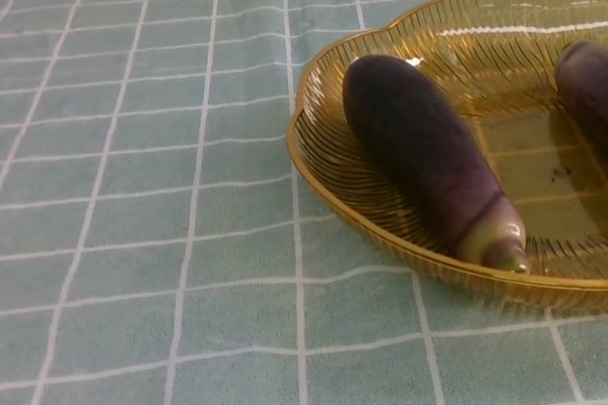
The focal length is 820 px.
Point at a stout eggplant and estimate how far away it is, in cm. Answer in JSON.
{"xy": [410, 129], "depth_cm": 35.3}
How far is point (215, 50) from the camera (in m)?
0.502
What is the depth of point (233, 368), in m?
0.301
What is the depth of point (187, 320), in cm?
32.2
